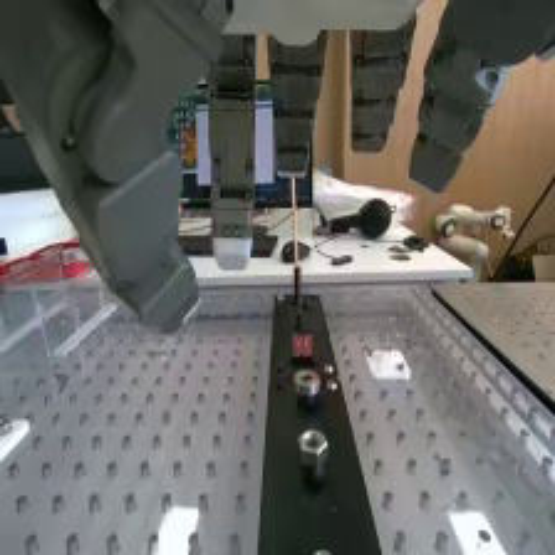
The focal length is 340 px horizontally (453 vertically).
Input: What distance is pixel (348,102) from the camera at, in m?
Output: About 2.594 m from the camera.
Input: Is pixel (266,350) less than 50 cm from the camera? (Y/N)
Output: Y
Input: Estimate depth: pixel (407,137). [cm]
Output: Approximately 265.1 cm.
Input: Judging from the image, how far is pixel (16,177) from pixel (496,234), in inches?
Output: About 132.1 in.
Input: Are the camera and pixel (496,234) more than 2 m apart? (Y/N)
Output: Y
